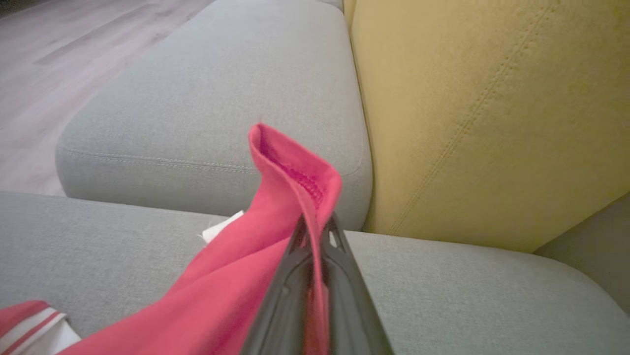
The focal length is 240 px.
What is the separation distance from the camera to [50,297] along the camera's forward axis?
0.194 m

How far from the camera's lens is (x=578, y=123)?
0.753 ft

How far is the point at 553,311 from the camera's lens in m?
0.254

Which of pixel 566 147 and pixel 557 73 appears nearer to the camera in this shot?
pixel 557 73

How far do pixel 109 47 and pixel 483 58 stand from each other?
1888 millimetres

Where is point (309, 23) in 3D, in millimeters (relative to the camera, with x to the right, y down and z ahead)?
(-19, -590, 815)

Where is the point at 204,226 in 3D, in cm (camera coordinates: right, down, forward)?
(-12.8, 3.4, 27.7)

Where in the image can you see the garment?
[290,177]

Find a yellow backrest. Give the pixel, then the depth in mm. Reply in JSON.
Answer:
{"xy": [482, 108], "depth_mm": 248}

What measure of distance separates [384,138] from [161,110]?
1.299 ft

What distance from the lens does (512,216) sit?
0.340 metres

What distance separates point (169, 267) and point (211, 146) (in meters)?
0.219

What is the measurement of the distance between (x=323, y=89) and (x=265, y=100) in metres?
0.143

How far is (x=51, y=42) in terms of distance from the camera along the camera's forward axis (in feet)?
4.330

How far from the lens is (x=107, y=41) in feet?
4.553

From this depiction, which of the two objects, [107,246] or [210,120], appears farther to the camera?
[210,120]

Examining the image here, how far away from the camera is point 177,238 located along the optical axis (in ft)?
0.843

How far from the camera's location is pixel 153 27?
1586mm

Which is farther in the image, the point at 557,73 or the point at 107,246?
the point at 107,246
